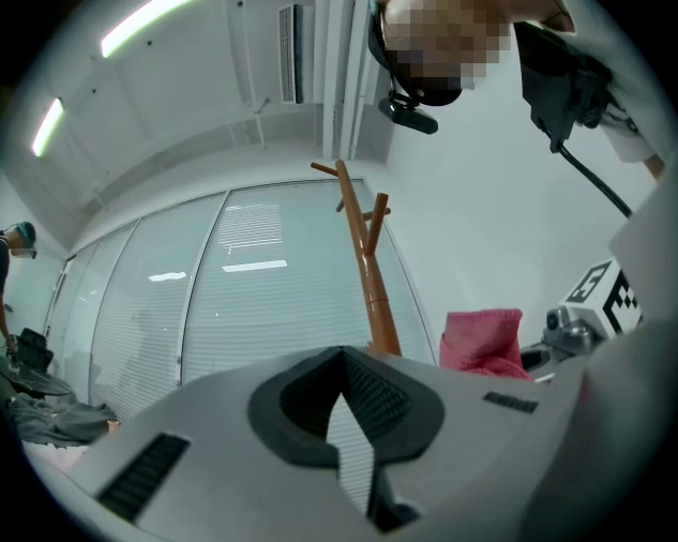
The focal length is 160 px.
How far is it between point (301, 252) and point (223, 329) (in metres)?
0.482

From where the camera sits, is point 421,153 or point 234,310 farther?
point 421,153

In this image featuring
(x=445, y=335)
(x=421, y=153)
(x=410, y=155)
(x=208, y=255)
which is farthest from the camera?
(x=410, y=155)

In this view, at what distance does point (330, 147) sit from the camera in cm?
116.9

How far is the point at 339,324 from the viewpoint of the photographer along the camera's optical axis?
0.615 meters

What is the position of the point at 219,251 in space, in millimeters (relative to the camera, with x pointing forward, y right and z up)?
(728, -624, 102)

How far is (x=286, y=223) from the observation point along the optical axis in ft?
2.781

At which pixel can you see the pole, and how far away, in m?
(372, 284), 0.212 m

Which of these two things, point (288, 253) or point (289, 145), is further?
point (289, 145)

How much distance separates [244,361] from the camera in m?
0.506

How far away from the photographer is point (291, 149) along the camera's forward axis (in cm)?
131.7

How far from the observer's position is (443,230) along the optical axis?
30.92 inches

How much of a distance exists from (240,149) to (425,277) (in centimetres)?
209.0

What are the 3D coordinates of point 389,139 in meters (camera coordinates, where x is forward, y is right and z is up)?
(1.150, 0.439, 1.152)

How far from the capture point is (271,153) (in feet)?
4.146

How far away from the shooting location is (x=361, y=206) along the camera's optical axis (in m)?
0.970

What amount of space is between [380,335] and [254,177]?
4.517 feet

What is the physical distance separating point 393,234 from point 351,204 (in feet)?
2.022
